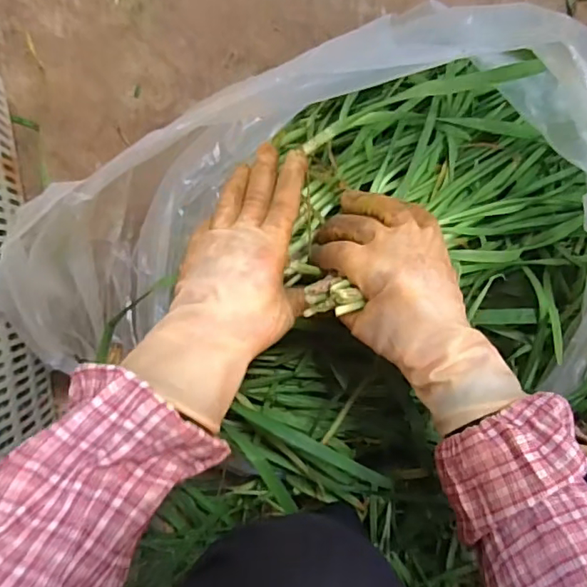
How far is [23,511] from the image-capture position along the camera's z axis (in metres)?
0.281

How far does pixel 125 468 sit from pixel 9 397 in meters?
0.253

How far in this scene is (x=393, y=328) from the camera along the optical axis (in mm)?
360

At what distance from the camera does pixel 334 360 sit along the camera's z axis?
0.471 m

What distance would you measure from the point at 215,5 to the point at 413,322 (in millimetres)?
435

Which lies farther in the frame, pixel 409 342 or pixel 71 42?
pixel 71 42

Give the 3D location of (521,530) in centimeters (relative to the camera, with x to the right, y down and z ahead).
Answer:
(13.3, 13.7, 28.7)

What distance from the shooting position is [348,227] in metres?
0.399

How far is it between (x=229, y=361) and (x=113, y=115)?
382 mm

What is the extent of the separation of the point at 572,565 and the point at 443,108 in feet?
1.253

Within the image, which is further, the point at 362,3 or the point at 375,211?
the point at 362,3

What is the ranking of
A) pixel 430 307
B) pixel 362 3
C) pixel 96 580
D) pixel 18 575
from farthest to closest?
pixel 362 3, pixel 430 307, pixel 96 580, pixel 18 575

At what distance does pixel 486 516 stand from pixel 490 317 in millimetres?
202

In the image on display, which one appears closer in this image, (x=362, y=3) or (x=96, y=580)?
(x=96, y=580)

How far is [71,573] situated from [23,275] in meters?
0.277

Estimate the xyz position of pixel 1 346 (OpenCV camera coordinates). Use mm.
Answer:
(-247, 49, 508)

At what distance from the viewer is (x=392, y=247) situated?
0.369 m

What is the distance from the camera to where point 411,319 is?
0.352m

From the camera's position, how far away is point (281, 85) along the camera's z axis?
1.244 feet

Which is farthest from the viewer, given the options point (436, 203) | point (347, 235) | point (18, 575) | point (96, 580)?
point (436, 203)

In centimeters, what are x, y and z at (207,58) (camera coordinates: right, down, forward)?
(-8.4, -24.6, 60.2)

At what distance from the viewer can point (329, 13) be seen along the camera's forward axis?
23.34 inches

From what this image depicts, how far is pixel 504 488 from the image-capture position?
29.3 centimetres
